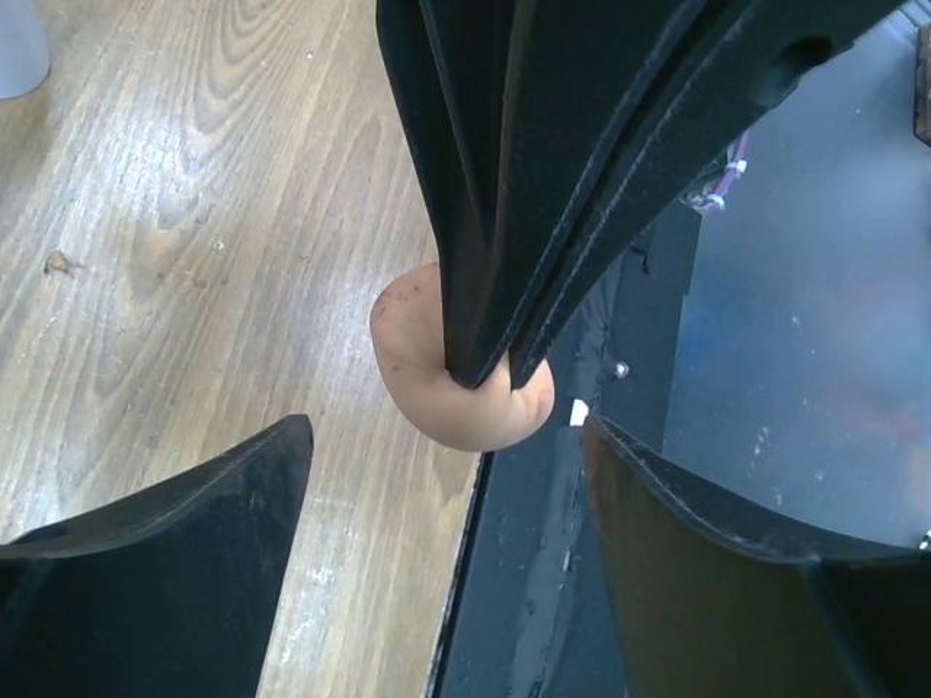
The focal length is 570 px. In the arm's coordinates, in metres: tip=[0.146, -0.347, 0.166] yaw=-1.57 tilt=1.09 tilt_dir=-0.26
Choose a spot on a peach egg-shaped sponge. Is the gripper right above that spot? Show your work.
Peach egg-shaped sponge: pixel (489, 418)
Going straight down, the gripper lands at: (444, 427)
Offset right in the image ≈ -0.003 m
Offset up in the image ≈ 0.001 m
Image right, in the arm's axes = (cos(yaw), sin(yaw)) = (cos(-1.57), sin(-1.57)) = (0.001, -1.000)
Image up, in the arm's axes = (-sin(yaw), cos(yaw)) = (1.000, 0.001)
Move = offset right × image right + offset up × image up = -0.003 × (0.001, -1.000) + 0.001 × (1.000, 0.001) = (0.001, 0.003) m
Goal = tip + move = (0.146, -0.347) + (0.001, 0.003) = (0.147, -0.344) m
Distance to move = √(0.001² + 0.003²) = 0.003 m
Lined up (within 0.02 m)? 0.003 < 0.02, so yes
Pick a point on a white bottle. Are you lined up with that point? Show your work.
White bottle: pixel (24, 47)
Going straight down, the gripper lands at: (444, 427)
Offset right in the image ≈ -0.128 m
Offset up in the image ≈ 0.151 m
Image right, in the arm's axes = (cos(yaw), sin(yaw)) = (cos(-1.57), sin(-1.57)) = (0.001, -1.000)
Image up, in the arm's axes = (-sin(yaw), cos(yaw)) = (1.000, 0.001)
Move = offset right × image right + offset up × image up = -0.128 × (0.001, -1.000) + 0.151 × (1.000, 0.001) = (0.151, 0.128) m
Goal = tip + move = (0.146, -0.347) + (0.151, 0.128) = (0.297, -0.219) m
Distance to move = √(0.151² + 0.128²) = 0.198 m
Lined up (within 0.02 m)? 0.198 ≥ 0.02, so no
